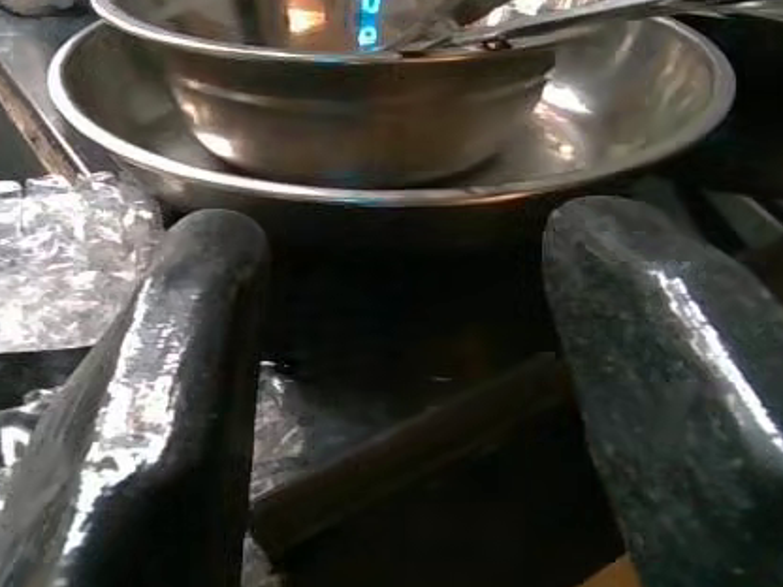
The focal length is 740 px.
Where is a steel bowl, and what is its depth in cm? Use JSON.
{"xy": [266, 29], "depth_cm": 24.2}
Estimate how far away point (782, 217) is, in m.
0.220
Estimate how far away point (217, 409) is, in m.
0.061
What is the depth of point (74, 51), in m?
0.200
